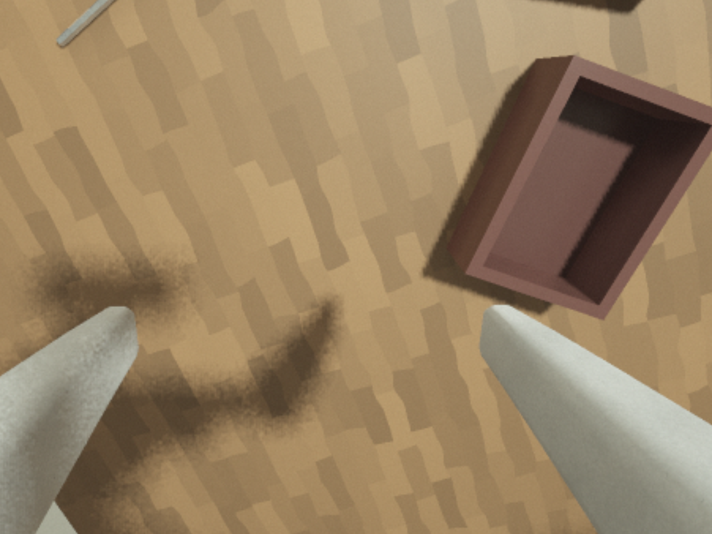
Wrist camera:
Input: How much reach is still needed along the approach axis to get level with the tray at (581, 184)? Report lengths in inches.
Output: 4.6
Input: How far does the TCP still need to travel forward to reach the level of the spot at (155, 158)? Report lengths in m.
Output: 0.130
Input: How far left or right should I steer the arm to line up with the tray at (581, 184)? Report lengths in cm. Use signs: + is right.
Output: 14.1
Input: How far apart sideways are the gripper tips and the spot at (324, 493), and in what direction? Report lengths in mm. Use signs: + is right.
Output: 15
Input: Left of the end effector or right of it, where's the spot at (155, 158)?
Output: left
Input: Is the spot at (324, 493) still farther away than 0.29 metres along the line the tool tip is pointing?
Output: No.
